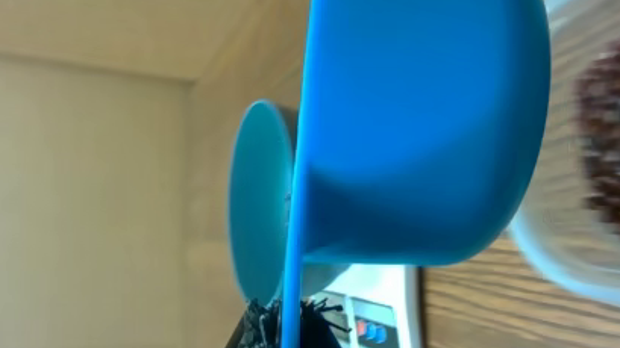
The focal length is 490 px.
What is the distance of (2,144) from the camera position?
1.015 metres

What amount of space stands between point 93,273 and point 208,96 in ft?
1.559

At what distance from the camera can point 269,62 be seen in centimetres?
69.0

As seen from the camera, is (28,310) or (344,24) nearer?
(344,24)

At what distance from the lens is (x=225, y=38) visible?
0.917 m

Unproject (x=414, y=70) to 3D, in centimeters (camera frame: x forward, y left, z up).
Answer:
(9.5, -2.0, 2.0)

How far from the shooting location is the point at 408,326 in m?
0.351

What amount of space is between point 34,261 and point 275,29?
763mm

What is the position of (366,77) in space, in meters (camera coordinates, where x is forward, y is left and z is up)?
(0.093, -0.011, 0.018)

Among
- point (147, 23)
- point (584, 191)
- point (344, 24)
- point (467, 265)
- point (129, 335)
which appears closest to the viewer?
point (344, 24)

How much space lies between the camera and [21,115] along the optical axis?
1.031m

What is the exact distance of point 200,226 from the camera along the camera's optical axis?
1.023m

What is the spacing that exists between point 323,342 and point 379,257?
0.032 metres

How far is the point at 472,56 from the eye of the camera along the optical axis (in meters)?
0.096

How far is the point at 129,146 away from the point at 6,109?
26.1 cm

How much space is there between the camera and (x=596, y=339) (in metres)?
0.244

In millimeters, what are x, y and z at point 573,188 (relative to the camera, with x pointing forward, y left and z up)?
(258, -137, -7)

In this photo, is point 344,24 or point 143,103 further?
point 143,103

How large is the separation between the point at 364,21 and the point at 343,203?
0.116 ft

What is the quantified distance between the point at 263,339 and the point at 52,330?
1166 mm

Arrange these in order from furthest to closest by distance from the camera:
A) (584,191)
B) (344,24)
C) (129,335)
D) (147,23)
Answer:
(129,335) > (147,23) > (584,191) > (344,24)

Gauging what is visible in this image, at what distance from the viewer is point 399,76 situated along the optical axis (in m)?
0.094

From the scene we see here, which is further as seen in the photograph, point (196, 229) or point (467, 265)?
point (196, 229)
